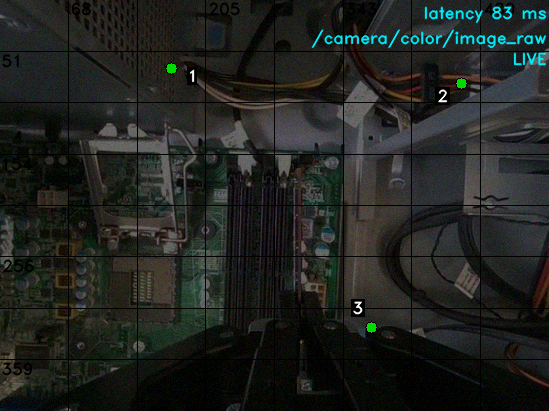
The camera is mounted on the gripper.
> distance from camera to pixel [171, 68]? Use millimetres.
167
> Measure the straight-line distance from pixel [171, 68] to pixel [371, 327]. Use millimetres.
194
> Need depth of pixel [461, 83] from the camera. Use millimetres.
183
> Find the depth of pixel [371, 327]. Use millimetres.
222
